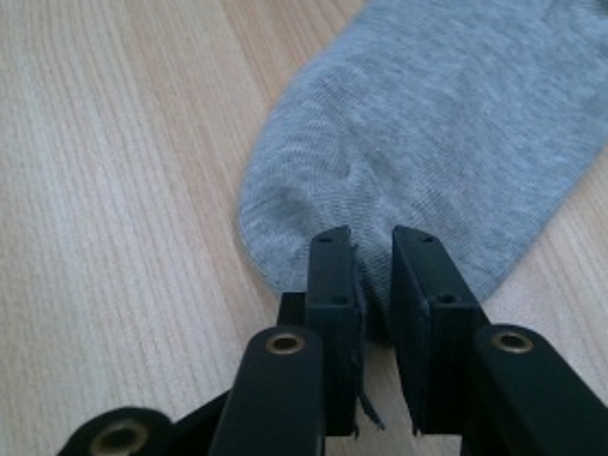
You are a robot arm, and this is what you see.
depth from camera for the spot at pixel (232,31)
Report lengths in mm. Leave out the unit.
143

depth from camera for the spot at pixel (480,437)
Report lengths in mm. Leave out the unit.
64

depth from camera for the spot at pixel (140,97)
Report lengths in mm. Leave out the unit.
134

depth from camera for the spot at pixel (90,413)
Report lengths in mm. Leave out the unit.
104

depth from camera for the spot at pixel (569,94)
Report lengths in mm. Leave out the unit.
135

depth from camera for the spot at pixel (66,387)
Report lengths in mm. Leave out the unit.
106

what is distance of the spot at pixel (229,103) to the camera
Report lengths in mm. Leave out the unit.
134

